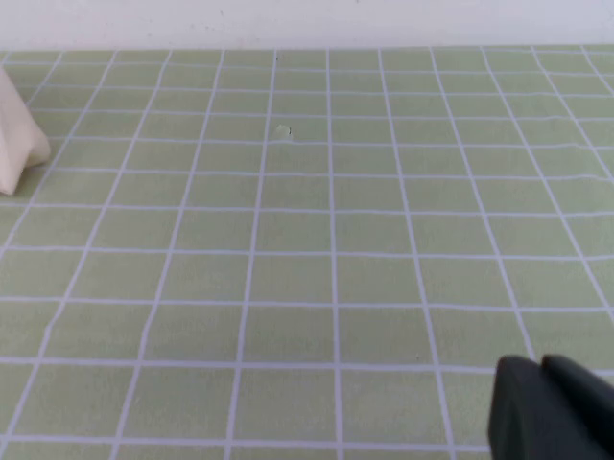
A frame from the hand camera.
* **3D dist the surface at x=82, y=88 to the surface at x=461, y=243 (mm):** 339
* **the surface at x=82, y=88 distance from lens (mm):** 491
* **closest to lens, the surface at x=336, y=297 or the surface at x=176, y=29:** surface at x=336, y=297
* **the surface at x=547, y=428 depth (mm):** 86
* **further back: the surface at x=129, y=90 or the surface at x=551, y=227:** surface at x=129, y=90
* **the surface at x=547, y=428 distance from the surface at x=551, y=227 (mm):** 307
